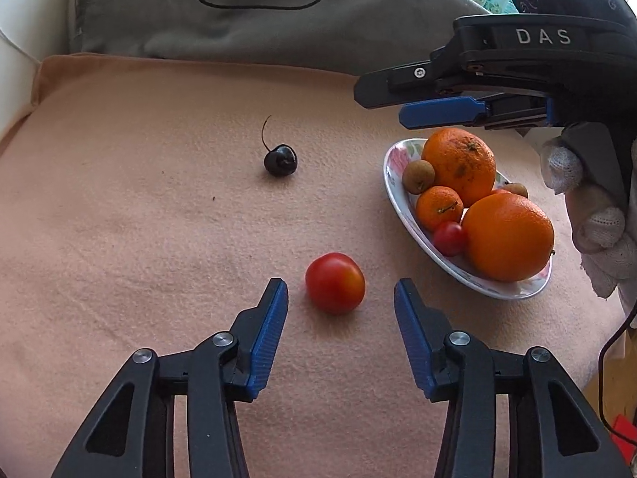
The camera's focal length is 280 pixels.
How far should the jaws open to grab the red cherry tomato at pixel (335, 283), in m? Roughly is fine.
0.03m
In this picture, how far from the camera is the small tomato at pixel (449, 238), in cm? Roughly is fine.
18cm
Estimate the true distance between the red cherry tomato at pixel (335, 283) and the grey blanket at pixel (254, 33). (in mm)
290mm
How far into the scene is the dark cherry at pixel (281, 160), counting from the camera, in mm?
204mm
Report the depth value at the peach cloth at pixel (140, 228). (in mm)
145mm
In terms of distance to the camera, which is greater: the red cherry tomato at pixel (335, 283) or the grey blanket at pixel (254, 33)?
the grey blanket
